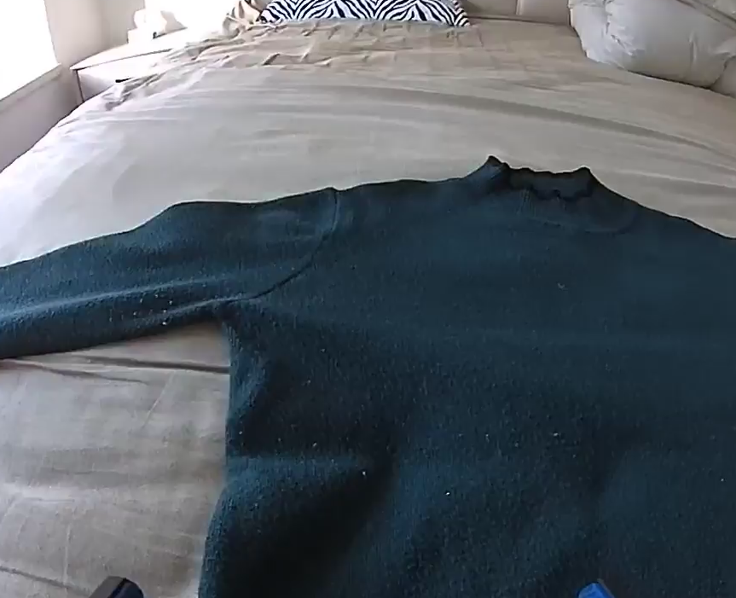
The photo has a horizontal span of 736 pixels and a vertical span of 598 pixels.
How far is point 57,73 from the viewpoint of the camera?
1593 millimetres

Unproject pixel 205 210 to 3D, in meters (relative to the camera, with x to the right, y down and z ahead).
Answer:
(-0.131, -0.077, 0.416)

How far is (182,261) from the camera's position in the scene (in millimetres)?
356

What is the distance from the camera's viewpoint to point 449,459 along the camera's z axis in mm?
227

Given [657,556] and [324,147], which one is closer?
[657,556]

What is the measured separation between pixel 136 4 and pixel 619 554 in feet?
8.12

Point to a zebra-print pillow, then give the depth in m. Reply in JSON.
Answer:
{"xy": [359, 6], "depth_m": 1.397}

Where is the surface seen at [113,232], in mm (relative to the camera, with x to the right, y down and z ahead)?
(-208, -65, 402)

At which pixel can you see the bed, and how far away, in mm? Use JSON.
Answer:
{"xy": [18, 486], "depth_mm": 211}

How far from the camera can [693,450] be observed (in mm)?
221

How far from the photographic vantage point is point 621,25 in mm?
1064

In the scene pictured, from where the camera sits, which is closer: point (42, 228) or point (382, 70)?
point (42, 228)

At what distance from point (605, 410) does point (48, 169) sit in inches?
25.25

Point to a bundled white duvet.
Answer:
(683, 0)

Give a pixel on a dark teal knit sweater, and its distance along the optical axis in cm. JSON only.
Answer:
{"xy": [487, 384], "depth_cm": 25.8}

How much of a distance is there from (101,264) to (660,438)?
0.38m

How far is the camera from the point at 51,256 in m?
0.37

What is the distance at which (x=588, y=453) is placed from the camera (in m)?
0.22

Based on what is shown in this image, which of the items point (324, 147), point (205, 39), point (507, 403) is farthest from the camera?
point (205, 39)

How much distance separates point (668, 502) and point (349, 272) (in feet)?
0.74

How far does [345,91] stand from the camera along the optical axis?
2.380ft
